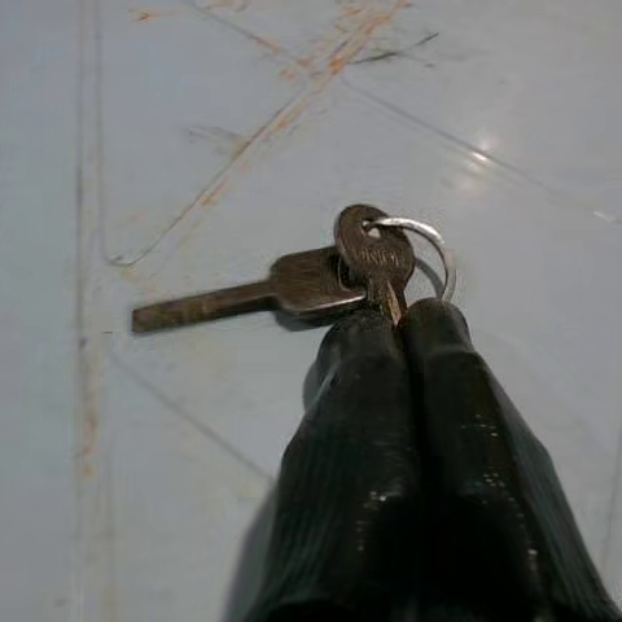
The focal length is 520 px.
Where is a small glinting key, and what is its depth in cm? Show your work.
Position in the image: (305, 285)
Opposite edges: (132, 321), (345, 278)
Apparent size = √((345 − 132)² + (321 − 278)²) = 217 px
Real size ≈ 4.6 cm
Distance from the camera = focal length × real size ÷ apparent size = 520 × 4.6 ÷ 217 = 11.0 cm
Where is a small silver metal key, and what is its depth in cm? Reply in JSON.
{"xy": [377, 255], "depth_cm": 12.3}
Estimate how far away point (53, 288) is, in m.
0.11
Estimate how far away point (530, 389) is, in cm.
10.9
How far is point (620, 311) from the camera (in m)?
0.12
